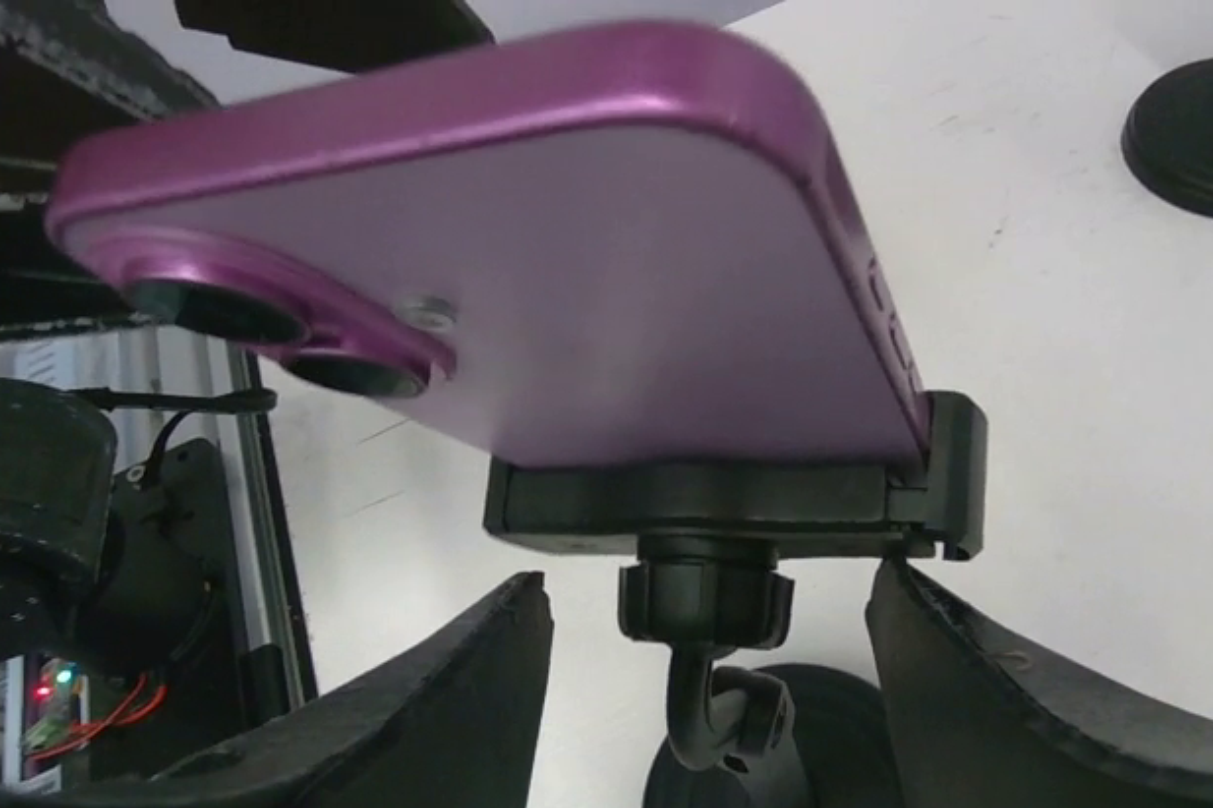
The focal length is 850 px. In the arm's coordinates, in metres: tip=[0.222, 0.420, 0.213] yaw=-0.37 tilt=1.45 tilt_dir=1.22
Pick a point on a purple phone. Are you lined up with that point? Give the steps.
Purple phone: at (529, 236)
Going straight down, the gripper lands at: (711, 580)
Error right in the picture ≈ -0.001 m
Error up in the picture ≈ -0.006 m (measured in the arm's xy plane; from this camera angle, the point appears above the landing spot)
Picture right, in the arm's axes = (cos(yaw), sin(yaw)) = (cos(-0.37), sin(-0.37)) = (0.932, -0.362)
Picture up, in the arm's axes = (-sin(yaw), cos(yaw)) = (0.362, 0.932)
Move = error right · picture right + error up · picture up = -0.001 · (0.932, -0.362) + (-0.006) · (0.362, 0.932) = (-0.003, -0.005) m
Target = tip + move = (0.222, 0.420) + (-0.003, -0.005) = (0.219, 0.415) m
Length of the move = √((-0.003)² + (-0.005)²) = 0.006 m
Lined up (within 0.02 m)? 0.006 < 0.02, so yes
